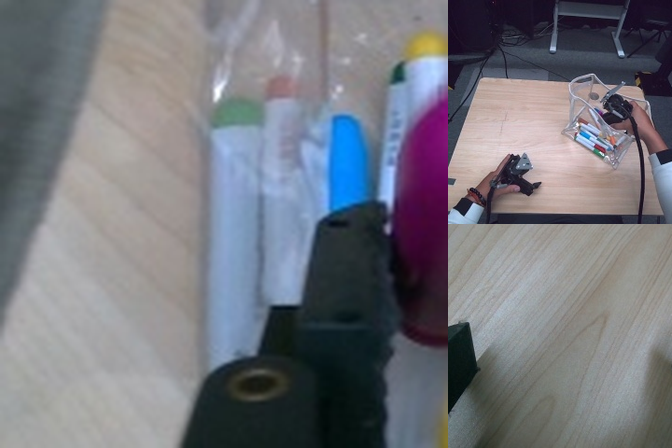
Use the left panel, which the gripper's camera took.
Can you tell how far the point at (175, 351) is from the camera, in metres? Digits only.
0.238
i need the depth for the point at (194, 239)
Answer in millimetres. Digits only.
242
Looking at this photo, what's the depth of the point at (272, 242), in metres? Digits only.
0.228
